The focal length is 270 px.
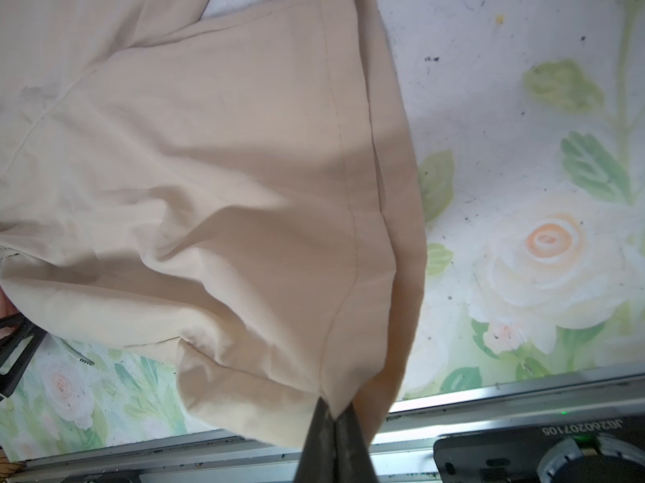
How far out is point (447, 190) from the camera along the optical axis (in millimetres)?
180

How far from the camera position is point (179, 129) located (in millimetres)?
240

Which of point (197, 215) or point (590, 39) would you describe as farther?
point (197, 215)

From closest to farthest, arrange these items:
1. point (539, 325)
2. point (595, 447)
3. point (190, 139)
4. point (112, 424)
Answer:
point (595, 447) → point (539, 325) → point (190, 139) → point (112, 424)

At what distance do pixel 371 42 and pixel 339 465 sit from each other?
0.212 meters

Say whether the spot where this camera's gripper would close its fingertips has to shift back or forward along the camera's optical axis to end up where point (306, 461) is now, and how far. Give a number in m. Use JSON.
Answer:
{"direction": "back", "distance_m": 0.029}

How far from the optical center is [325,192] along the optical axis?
201 mm

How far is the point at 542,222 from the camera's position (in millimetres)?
163

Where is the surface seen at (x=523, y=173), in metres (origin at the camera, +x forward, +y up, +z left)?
(0.164, 0.039, -0.124)

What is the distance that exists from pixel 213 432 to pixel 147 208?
0.787 feet

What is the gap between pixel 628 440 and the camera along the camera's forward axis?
125 mm

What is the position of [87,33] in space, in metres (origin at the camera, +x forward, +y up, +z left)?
(0.250, 0.166, 0.199)

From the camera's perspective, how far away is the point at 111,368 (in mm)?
352

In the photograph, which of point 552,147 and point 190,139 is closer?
point 552,147

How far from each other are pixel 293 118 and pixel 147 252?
18.1cm

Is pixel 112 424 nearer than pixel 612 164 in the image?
No

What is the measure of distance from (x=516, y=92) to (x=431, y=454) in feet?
0.833

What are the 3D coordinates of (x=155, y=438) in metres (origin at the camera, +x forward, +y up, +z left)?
(0.344, -0.236, 0.212)

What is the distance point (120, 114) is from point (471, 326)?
1.109 feet

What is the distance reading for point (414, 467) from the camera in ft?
0.720

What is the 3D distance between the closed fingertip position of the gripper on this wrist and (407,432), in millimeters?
170

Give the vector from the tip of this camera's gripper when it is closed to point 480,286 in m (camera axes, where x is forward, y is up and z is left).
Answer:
(0.089, 0.026, -0.106)

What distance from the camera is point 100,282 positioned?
29.9 cm

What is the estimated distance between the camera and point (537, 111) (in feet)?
0.516

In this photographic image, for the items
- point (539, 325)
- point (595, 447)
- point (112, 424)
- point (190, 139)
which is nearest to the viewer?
point (595, 447)

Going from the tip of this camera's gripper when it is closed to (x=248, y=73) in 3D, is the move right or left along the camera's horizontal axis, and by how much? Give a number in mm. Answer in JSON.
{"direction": "left", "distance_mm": 58}

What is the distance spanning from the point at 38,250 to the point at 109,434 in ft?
0.820
